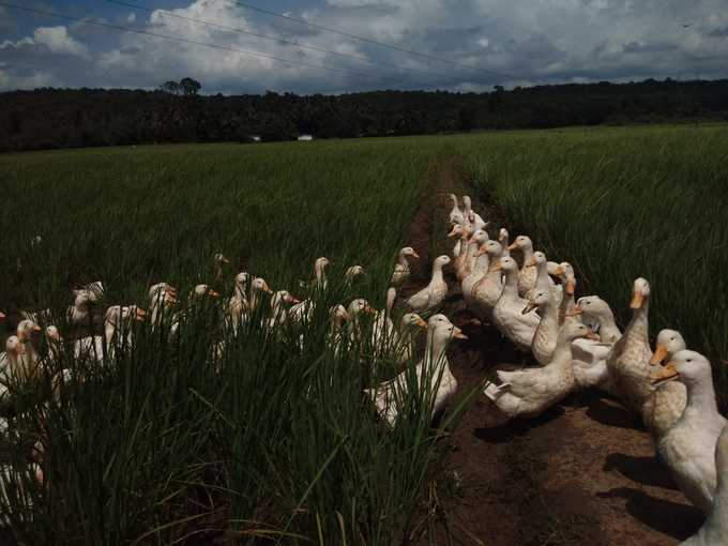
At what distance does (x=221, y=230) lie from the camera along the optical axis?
7.06m

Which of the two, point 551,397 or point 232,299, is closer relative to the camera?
point 551,397

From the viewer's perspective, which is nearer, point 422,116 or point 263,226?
point 263,226

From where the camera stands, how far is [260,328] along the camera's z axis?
3078mm

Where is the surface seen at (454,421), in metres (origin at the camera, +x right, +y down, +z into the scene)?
(0.44, 0.72, 2.90)

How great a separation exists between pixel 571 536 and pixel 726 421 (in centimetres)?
81

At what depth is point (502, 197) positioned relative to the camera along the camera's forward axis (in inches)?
358

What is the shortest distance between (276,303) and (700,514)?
2627mm

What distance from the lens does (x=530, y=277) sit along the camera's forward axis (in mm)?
5457

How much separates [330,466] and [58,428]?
1.01 metres

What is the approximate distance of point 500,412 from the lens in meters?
4.03

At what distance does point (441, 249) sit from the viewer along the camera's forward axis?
26.4 ft

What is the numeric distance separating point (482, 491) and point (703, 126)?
3530cm

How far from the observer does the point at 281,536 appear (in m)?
2.17

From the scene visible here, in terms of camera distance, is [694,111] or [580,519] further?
[694,111]

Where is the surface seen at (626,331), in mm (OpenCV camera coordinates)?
(1525, 339, 3486)

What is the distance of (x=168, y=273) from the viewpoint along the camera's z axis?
213 inches

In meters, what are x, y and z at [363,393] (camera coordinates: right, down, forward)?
(0.00, 0.66, 3.28)

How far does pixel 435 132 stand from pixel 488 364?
208 ft

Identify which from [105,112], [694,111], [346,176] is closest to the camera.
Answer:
[346,176]

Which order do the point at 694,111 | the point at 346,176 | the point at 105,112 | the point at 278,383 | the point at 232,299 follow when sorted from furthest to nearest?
1. the point at 105,112
2. the point at 694,111
3. the point at 346,176
4. the point at 232,299
5. the point at 278,383

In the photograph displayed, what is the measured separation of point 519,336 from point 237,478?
2724 mm

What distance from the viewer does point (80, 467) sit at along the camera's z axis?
2045 millimetres
